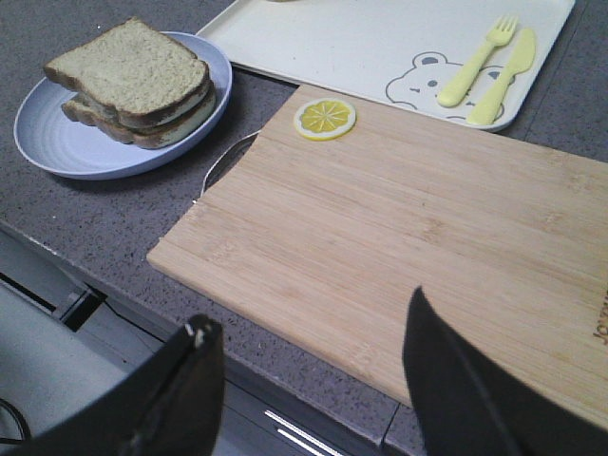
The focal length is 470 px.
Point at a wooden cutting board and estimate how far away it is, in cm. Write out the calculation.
Position in the image: (427, 228)
Endpoints: (195, 203), (601, 308)
Size in pixels = √((601 − 195)² + (308 − 203)²) = 419 px
Actual size ≈ 30.2 cm
Distance from the camera = focal length × actual size / size in pixels = 470 × 30.2 / 419 = 33.9 cm
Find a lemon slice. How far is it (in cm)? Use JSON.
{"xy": [325, 118], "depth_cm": 43.5}
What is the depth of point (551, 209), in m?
0.34
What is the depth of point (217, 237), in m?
0.37
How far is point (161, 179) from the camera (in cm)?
44.4
